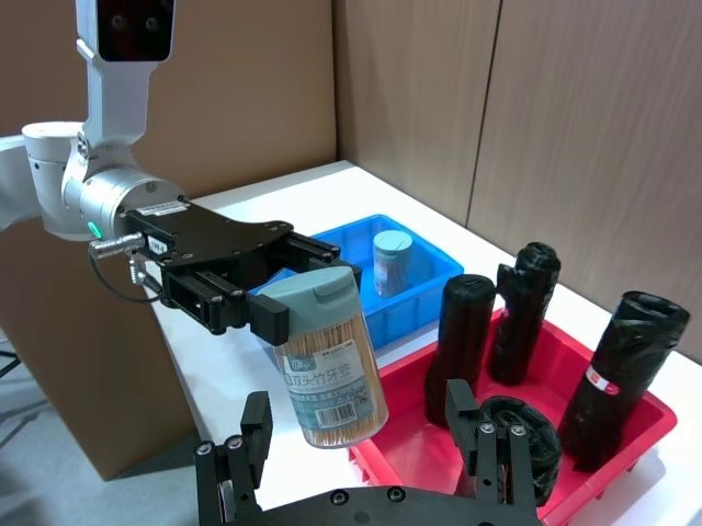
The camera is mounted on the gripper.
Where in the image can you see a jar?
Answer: (327,363)
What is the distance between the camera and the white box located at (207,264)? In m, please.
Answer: no white box in view
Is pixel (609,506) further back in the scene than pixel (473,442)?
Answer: yes
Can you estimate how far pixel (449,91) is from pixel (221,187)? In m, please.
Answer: 0.474
